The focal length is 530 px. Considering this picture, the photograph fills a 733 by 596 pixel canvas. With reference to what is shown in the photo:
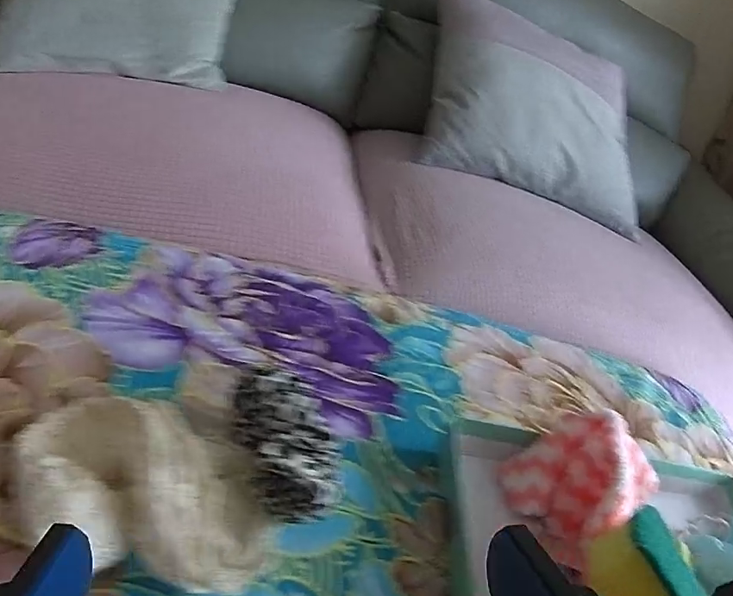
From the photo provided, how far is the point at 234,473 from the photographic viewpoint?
0.23m

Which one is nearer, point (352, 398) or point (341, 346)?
point (352, 398)

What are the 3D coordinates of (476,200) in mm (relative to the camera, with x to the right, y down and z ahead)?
(150, -134, 701)

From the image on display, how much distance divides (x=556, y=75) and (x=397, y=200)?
42.3cm

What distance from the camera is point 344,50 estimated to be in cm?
89.1

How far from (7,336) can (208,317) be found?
0.424 feet

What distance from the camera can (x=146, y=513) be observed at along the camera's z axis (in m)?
0.17

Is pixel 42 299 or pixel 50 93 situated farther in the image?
pixel 50 93

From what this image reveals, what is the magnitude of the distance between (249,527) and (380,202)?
19.96 inches

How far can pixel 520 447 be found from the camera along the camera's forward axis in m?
0.31

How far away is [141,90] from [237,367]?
0.52m

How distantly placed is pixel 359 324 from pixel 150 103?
0.44 meters

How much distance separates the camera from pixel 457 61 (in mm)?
800

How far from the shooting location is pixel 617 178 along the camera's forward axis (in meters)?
0.84

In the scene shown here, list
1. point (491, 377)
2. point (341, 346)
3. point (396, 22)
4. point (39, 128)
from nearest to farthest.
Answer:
point (341, 346), point (491, 377), point (39, 128), point (396, 22)

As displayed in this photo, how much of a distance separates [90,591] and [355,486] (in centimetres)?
14.6

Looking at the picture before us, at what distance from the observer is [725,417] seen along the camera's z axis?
0.56 m

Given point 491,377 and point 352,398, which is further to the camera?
point 491,377

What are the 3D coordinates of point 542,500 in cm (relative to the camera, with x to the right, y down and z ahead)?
(10.6, 11.3, 28.2)

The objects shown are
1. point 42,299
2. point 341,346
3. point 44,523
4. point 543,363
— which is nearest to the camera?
point 44,523

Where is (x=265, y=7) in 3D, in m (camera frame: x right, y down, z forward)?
(-0.155, -0.521, 0.826)

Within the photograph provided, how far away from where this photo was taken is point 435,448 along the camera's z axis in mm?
310

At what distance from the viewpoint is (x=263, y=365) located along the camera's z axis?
0.32 metres
